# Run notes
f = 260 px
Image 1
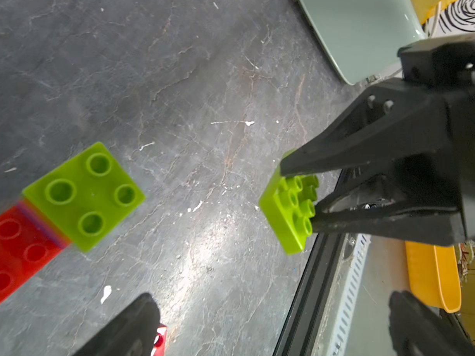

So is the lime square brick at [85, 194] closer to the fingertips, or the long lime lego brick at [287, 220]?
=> long lime lego brick
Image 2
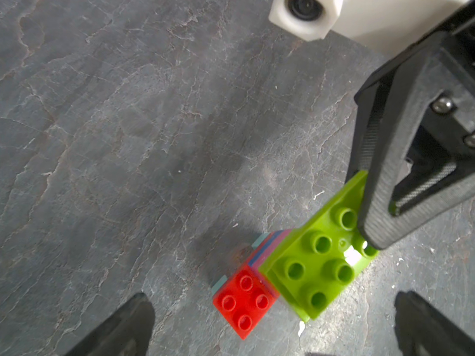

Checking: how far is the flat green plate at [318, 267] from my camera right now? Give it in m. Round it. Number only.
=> 0.12
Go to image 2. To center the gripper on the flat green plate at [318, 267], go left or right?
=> right
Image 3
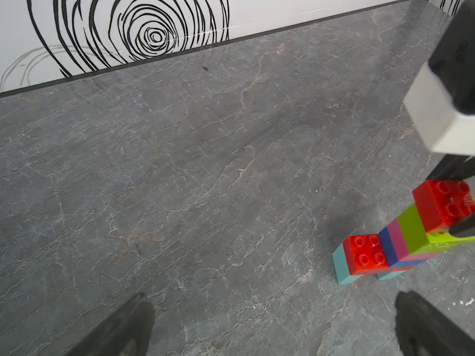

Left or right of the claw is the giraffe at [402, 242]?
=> right
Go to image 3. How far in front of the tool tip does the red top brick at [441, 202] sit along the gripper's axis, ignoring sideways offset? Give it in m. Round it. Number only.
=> 0.09
